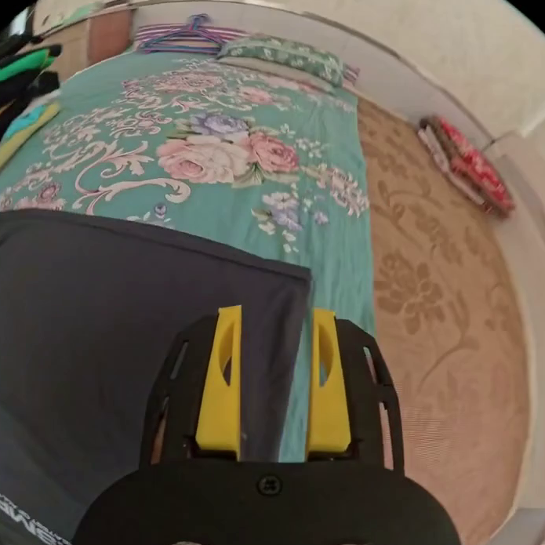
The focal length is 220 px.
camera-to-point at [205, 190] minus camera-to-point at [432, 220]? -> -26.0cm
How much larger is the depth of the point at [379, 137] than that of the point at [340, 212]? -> 38.6cm
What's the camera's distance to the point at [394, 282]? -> 43.8cm
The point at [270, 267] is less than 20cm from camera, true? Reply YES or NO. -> NO
